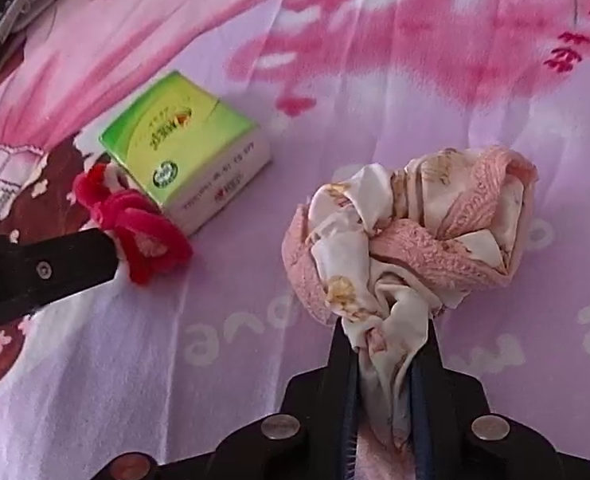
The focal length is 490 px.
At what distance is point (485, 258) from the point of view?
0.115 metres

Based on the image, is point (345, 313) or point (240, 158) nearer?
point (345, 313)

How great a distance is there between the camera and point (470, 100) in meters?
0.187

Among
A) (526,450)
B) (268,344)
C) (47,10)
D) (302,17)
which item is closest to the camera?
(526,450)

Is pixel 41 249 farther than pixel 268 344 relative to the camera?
No

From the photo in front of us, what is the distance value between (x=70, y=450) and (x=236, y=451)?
112 mm

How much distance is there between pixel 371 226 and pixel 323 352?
51mm

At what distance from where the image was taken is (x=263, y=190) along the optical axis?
18.9cm

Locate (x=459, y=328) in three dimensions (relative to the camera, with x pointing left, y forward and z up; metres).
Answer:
(-0.050, 0.143, -0.028)

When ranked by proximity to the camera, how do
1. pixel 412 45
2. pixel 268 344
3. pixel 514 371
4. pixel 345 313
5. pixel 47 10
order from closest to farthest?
pixel 345 313 → pixel 514 371 → pixel 268 344 → pixel 412 45 → pixel 47 10

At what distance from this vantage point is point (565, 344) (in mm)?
130

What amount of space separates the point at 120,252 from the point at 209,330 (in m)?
0.040

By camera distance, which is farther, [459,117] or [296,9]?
[296,9]

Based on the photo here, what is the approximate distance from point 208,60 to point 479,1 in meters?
0.145

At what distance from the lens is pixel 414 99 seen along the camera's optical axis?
193mm

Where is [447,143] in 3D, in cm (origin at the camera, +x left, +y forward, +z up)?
(-5.8, 17.9, 3.7)

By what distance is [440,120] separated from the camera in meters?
0.185

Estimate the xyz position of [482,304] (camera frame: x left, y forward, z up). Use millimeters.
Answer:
(-58, 144, -21)

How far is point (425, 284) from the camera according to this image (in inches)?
4.52

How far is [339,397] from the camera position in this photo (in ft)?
0.290

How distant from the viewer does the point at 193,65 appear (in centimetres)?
24.2

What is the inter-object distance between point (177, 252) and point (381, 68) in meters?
0.120

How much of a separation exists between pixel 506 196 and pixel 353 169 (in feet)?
0.237
